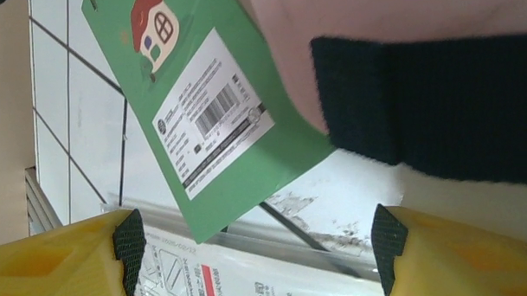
The gripper must shift which way to line up with the green book at (208, 87), left or right?
[1] right [2] left
2
What's the move from fingertips to the packet at (234, 279), per gripper axis?
[1] 10 mm left, then 72 mm down, then 36 mm forward [2] 10 mm left, then 72 mm up, then 36 mm forward
1
How far in front of the tool tip does the green book at (208, 87) sit along the gripper's pointing direction, ignoring sideways offset?
[1] 213 mm [2] 55 mm [3] 108 mm
2
The green book at (208, 87): how far above or below the gripper axis, as the wrist camera sees it? I need it in mm.
16 mm up
